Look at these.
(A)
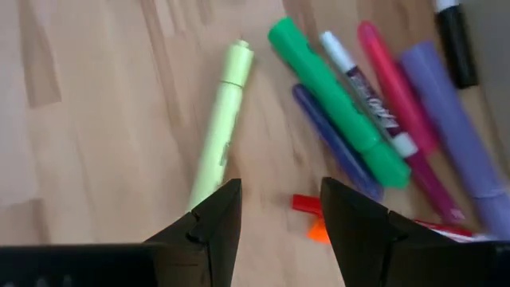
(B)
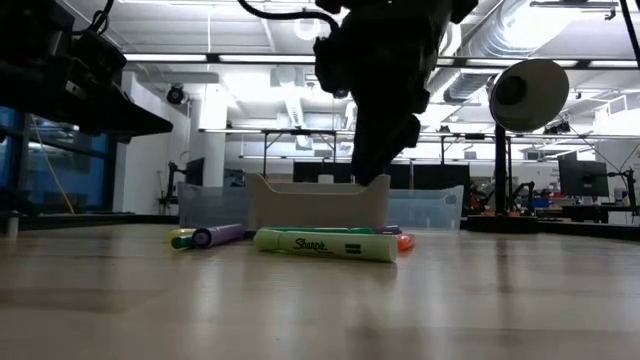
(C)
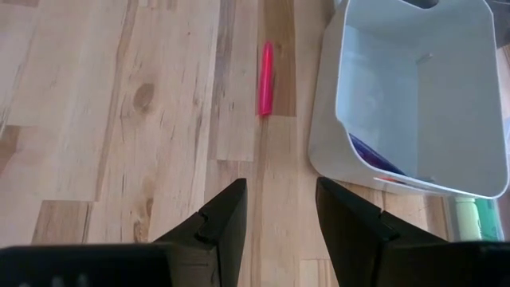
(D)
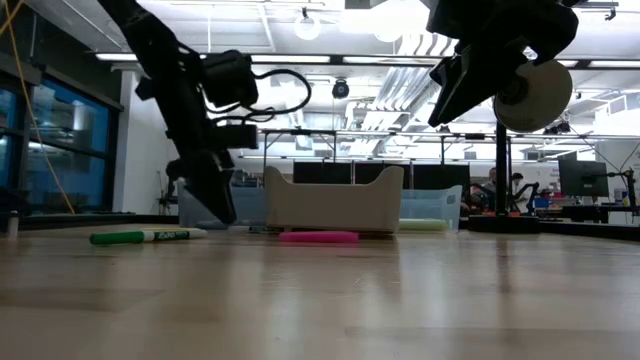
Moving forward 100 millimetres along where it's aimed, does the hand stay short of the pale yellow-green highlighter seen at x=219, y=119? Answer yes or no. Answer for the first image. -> no
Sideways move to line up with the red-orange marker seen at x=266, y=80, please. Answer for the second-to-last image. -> 4 millimetres left
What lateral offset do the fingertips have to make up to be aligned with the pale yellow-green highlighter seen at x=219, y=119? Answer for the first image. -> 36 millimetres left
